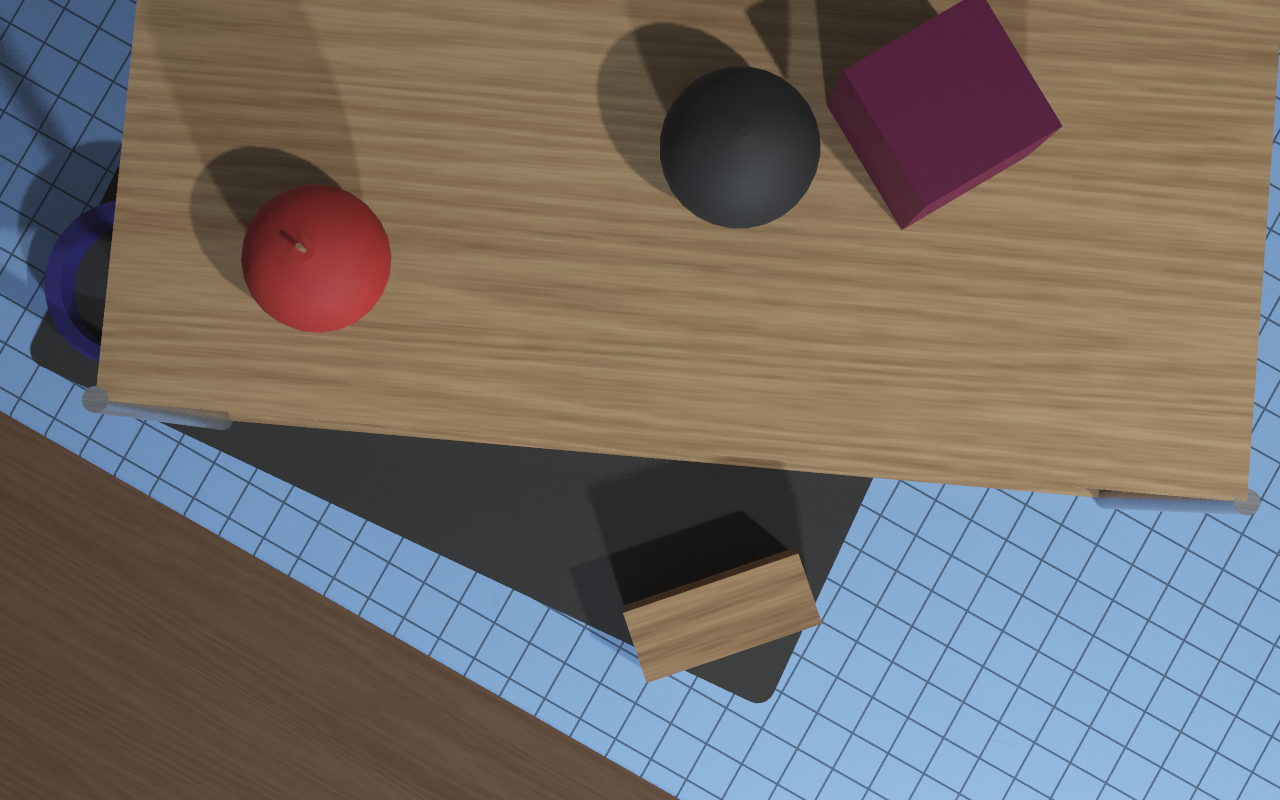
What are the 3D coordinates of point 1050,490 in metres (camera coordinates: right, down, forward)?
(0.229, 0.050, 0.973)

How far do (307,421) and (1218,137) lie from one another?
19.84 inches

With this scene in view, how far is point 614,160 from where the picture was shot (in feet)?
2.486

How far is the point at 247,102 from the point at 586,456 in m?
0.308

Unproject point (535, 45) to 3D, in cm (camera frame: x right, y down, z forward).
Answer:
(-4.6, -15.4, 76.0)

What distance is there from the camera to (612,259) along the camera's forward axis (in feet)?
2.479

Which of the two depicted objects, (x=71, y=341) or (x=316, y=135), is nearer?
(x=316, y=135)

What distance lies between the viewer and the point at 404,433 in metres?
0.975

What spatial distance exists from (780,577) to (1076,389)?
225 millimetres

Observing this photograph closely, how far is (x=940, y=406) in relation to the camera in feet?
2.468

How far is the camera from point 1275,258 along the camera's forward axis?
0.987m

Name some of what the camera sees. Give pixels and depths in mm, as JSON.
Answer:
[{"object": "ball", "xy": [739, 147], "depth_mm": 691}]

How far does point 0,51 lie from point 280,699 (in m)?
0.850

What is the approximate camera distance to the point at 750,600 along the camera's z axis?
0.919 meters

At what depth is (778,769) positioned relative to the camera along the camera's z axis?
3.191ft

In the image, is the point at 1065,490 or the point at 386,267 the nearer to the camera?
the point at 386,267

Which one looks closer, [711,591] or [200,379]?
[200,379]

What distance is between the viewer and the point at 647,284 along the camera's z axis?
755mm
